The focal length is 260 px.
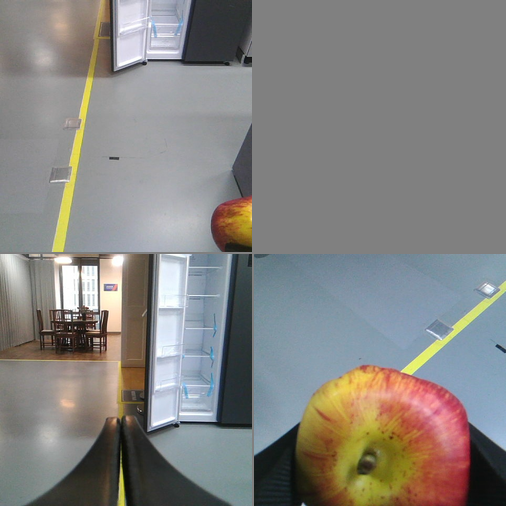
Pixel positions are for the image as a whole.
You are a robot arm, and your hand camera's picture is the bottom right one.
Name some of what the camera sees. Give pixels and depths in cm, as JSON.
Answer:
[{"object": "red-yellow apple", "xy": [381, 443], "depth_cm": 9.2}]

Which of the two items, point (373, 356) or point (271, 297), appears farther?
point (271, 297)

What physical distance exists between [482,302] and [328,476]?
1625 mm

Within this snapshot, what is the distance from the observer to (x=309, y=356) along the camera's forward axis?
4.546 feet

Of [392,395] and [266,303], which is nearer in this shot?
[392,395]

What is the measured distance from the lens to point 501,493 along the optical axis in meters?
0.07

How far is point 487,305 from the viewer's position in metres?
1.49

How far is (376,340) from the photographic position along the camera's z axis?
1412 mm

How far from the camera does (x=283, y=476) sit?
0.271ft

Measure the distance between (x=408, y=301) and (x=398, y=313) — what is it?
11.8cm

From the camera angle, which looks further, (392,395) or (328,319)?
(328,319)

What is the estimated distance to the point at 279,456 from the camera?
0.08m

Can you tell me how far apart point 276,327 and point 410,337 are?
30.26 inches

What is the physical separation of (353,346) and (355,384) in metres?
1.33

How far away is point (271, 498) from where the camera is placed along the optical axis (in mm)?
74

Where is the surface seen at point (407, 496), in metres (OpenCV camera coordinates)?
(0.009, 0.039, 0.089)

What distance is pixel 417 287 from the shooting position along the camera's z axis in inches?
63.46

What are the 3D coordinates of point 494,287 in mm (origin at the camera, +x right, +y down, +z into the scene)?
(699, -563, 1562)
